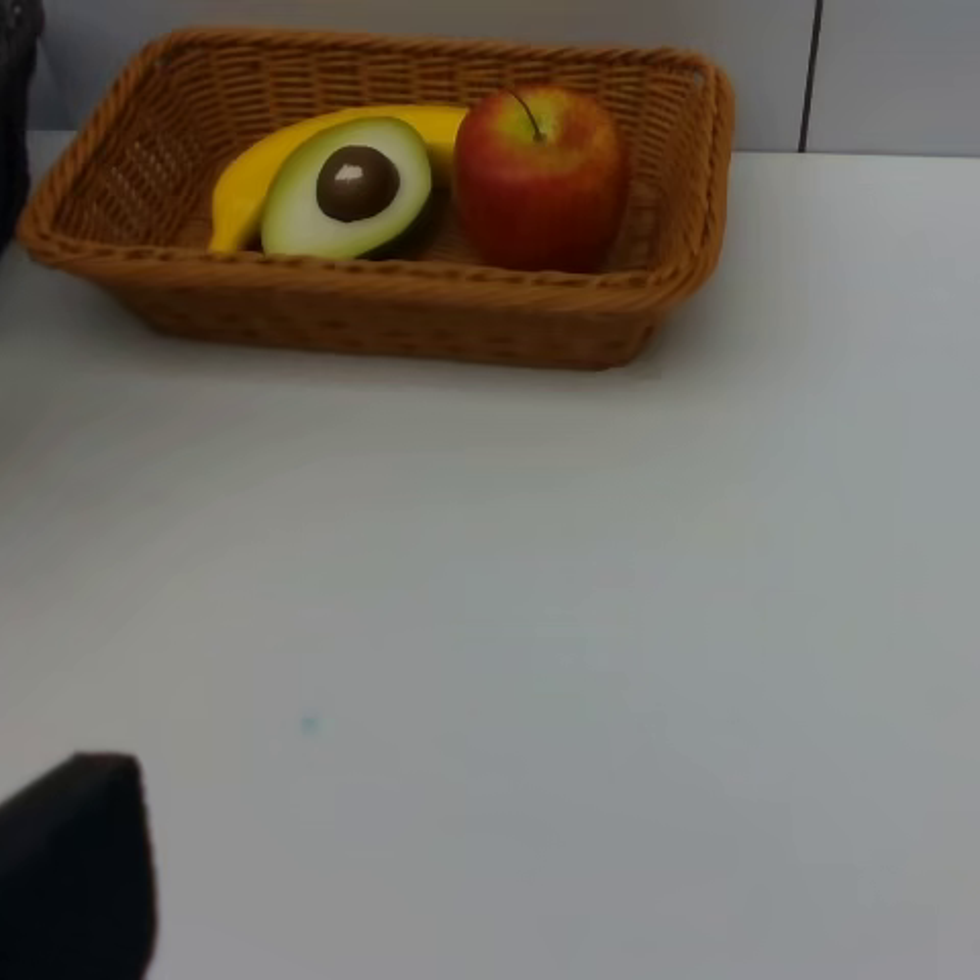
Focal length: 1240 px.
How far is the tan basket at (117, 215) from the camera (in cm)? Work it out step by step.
Actual span ≈ 29.8 cm
Edge pixels: (46, 179), (723, 214)
Apparent span = √((723 - 46)² + (214 - 179)²) = 678 px
Depth = focal length · actual span / apparent span = 1240 · 29.8 / 678 = 54.5 cm
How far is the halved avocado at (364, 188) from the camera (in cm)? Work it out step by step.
Actual span ≈ 7.5 cm
Edge pixels: (270, 188), (431, 188)
Apparent span = 431 - 270 = 161 px
Depth = focal length · actual span / apparent span = 1240 · 7.5 / 161 = 57.8 cm
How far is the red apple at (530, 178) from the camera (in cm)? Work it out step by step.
Actual span ≈ 7.7 cm
Edge pixels: (456, 178), (627, 178)
Apparent span = 627 - 456 = 171 px
Depth = focal length · actual span / apparent span = 1240 · 7.7 / 171 = 55.8 cm
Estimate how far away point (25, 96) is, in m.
0.585
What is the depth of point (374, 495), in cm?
51.9
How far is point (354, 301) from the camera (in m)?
0.533
